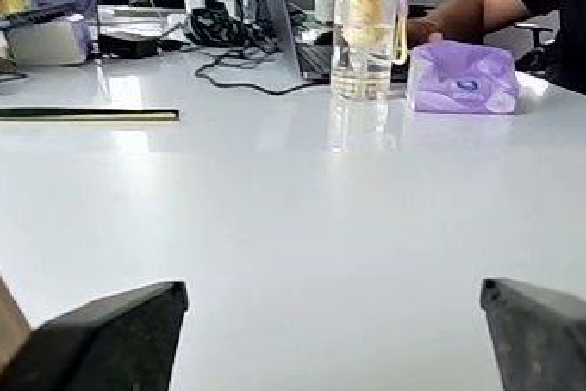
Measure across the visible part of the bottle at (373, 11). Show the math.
Actual span ≈ 8.5 cm
Edge pixels: (334, 9), (405, 13)
Span in pixels = √((405 - 334)² + (13 - 9)²) = 71 px
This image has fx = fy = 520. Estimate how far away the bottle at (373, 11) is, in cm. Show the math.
Depth = focal length · actual span / span in pixels = 520 · 8.5 / 71 = 62.3 cm
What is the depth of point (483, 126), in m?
0.562
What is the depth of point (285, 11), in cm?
70.5
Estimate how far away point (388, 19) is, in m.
0.624
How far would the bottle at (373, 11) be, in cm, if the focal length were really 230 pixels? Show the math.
Depth = focal length · actual span / span in pixels = 230 · 8.5 / 71 = 27.5 cm
